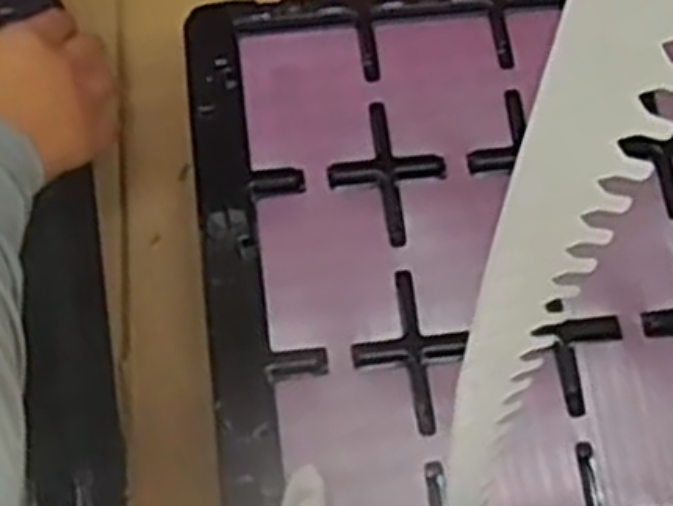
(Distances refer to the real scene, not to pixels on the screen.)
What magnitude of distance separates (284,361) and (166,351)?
0.107 metres

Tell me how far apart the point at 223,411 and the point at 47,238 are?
0.171m

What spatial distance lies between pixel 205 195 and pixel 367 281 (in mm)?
103

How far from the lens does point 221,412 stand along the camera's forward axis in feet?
1.948

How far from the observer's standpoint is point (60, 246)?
688mm

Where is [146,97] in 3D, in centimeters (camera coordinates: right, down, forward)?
(-12.2, -10.0, 72.1)

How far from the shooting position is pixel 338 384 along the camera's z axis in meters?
0.604

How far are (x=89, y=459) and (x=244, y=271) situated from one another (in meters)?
0.145

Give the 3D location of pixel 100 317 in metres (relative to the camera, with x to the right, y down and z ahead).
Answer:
(-0.142, 0.038, 0.694)

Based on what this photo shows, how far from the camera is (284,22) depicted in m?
0.666

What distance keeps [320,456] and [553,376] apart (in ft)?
0.434

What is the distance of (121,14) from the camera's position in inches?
29.12

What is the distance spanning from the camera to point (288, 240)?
24.86 inches

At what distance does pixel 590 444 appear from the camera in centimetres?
60.3

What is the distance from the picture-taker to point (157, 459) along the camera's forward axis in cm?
67.2

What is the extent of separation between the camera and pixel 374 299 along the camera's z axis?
62.2 centimetres

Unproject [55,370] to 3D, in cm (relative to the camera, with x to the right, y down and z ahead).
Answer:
(-16.2, 6.7, 66.4)
